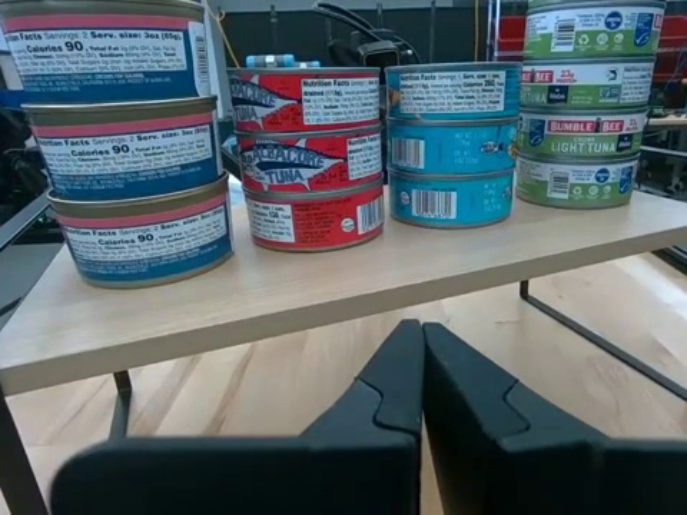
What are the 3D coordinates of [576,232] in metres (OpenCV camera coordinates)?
(0.137, -0.015, 0.262)

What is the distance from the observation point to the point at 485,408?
0.209 feet

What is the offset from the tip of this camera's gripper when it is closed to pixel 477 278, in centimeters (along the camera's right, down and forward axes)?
(4.6, -0.9, 11.5)

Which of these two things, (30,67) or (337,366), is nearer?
(30,67)

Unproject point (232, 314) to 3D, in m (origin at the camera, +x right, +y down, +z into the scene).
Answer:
(-0.046, 0.024, 0.199)

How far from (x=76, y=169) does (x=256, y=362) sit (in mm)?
249

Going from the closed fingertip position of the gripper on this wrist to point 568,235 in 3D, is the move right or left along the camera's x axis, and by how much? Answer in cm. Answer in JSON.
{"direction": "right", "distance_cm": 11.2}

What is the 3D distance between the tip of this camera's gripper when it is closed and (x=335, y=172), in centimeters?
15.3

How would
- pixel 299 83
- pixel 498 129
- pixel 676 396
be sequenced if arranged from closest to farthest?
pixel 299 83 < pixel 498 129 < pixel 676 396

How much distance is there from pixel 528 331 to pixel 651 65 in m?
0.248

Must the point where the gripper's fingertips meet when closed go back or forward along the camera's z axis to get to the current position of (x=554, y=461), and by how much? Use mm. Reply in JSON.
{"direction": "back", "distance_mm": 64}

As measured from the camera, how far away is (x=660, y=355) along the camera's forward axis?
1.233ft

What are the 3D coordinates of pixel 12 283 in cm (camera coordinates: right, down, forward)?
(-43.7, 3.5, 64.6)

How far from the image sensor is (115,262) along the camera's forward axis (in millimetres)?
225

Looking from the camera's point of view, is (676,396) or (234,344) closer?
(234,344)

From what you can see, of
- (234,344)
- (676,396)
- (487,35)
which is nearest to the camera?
(234,344)

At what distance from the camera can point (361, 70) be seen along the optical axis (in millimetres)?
239

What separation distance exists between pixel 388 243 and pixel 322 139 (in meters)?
0.069

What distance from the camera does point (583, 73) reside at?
273 mm

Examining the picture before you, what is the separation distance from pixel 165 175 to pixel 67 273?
0.275 ft

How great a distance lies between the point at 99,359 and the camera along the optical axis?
180 mm

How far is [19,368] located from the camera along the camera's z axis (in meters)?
0.173

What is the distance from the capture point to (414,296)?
0.215 metres

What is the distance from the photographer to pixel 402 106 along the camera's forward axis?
271 millimetres

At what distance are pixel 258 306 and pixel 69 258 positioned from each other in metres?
0.138

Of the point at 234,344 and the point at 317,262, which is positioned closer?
the point at 234,344

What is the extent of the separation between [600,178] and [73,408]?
0.428 m
